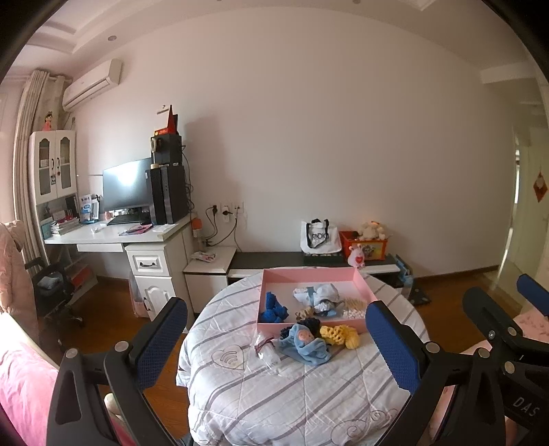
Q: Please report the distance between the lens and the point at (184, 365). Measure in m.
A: around 0.428 m
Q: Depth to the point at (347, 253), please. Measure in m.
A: around 1.476 m
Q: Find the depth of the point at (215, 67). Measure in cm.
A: around 120.6 cm
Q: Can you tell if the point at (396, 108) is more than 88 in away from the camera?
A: nope
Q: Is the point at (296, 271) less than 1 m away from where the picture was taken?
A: yep
